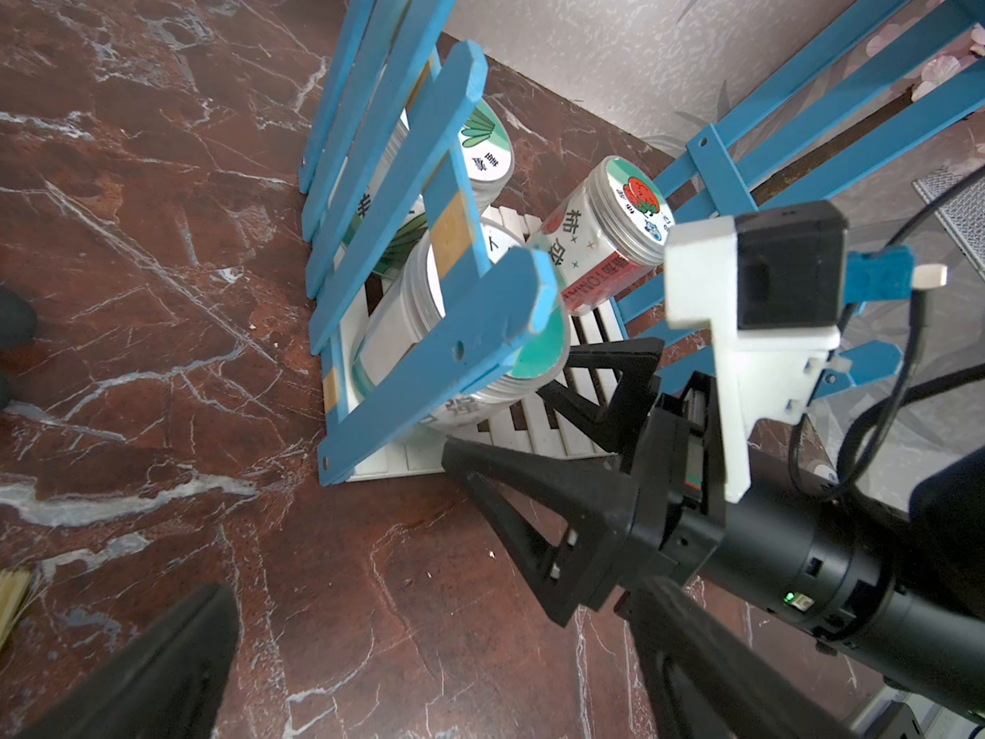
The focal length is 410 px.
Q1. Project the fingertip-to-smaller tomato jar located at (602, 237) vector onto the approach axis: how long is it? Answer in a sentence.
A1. Along the gripper's pointing direction, the smaller tomato jar located at (602, 237) lies ahead of the fingertips by 240 millimeters.

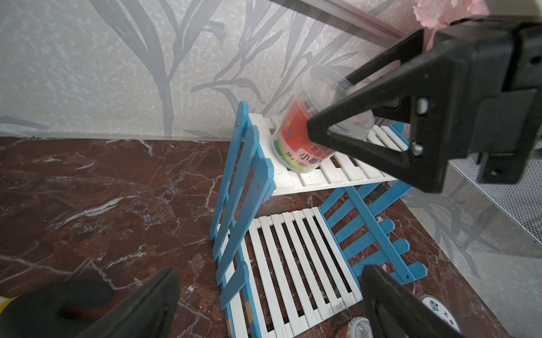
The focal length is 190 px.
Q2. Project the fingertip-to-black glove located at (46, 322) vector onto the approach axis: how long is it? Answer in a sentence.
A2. Along the gripper's pointing direction, the black glove located at (46, 322) lies ahead of the fingertips by 66 millimeters.

